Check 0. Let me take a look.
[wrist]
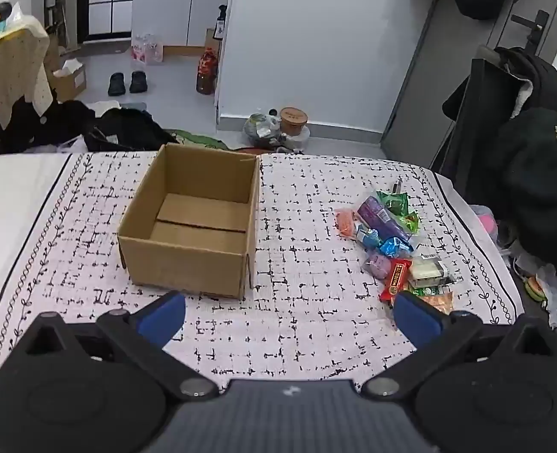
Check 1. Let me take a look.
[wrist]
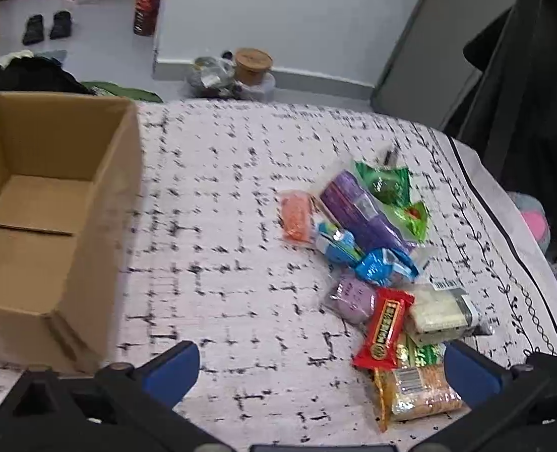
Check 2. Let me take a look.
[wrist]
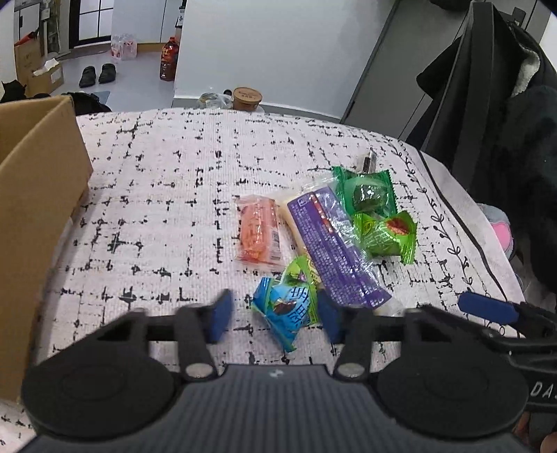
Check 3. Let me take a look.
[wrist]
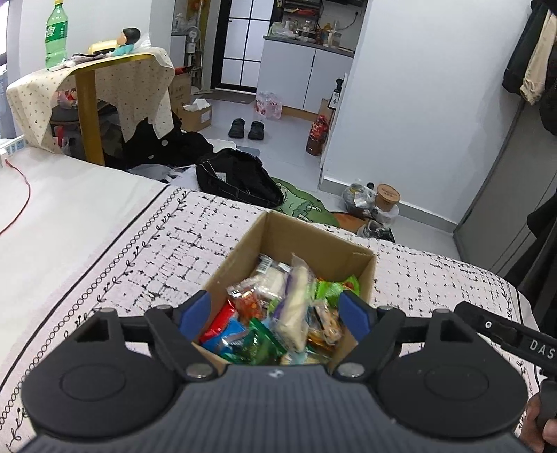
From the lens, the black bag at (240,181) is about 104.4 cm away.
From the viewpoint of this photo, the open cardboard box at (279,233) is 34.5 cm away.
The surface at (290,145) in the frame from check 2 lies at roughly 27.1 cm from the camera.
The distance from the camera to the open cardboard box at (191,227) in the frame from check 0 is 47.7 cm.
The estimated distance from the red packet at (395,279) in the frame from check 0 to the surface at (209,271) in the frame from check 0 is 26.3 cm.
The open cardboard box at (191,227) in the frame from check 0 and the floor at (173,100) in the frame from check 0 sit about 149.2 cm from each other.
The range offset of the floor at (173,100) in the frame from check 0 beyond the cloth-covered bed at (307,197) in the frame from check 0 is 111.6 cm.
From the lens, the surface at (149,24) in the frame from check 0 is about 200.5 cm away.
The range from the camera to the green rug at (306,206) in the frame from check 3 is 128.6 cm.
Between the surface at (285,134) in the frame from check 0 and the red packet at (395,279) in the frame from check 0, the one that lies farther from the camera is the surface at (285,134) in the frame from check 0.
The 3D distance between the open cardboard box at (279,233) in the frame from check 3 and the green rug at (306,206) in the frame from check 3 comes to 96.2 cm.
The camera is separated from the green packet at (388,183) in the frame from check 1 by 36.9 cm.
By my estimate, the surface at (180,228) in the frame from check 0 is 47.1 cm from the camera.
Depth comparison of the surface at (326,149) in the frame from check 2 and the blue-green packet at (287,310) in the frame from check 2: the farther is the surface at (326,149) in the frame from check 2.
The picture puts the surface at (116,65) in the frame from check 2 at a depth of 138.2 cm.
